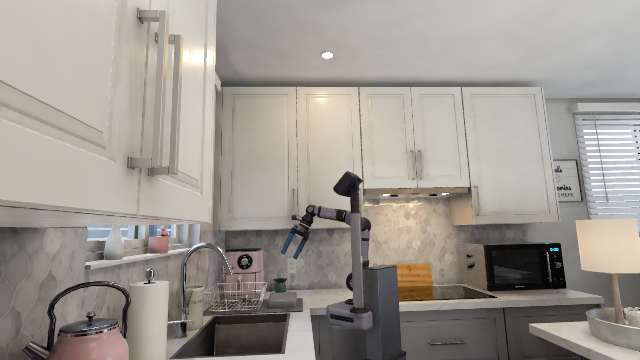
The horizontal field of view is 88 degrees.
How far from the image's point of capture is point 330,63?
90.37 inches

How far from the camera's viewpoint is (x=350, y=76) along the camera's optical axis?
8.189 feet

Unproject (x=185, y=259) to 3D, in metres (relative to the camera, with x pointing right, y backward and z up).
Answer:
(-0.617, -1.531, -0.365)

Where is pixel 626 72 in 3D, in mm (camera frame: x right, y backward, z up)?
(2335, -2544, 819)

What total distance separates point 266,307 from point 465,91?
82.84 inches

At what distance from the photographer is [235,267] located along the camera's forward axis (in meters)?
2.327

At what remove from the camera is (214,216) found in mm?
2303

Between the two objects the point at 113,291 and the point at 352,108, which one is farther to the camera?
the point at 352,108

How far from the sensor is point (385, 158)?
2433mm

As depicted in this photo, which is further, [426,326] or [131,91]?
[426,326]

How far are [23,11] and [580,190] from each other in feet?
11.842

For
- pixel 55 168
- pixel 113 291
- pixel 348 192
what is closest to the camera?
pixel 55 168

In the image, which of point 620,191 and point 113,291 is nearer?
point 113,291

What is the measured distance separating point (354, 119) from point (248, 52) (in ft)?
2.845

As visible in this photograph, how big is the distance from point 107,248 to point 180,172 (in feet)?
2.320

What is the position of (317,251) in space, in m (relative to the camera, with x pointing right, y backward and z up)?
(-0.020, -2.683, -0.575)

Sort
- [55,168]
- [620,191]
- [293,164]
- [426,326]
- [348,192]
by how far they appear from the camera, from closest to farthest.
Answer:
[55,168] → [348,192] → [426,326] → [293,164] → [620,191]

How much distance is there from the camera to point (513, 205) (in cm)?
243.3

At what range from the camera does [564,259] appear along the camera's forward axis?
9.169ft

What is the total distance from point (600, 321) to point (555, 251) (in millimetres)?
1265

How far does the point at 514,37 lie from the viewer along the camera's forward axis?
6.680 ft

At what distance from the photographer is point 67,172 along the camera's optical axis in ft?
1.011

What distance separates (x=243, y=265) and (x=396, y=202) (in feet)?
4.331
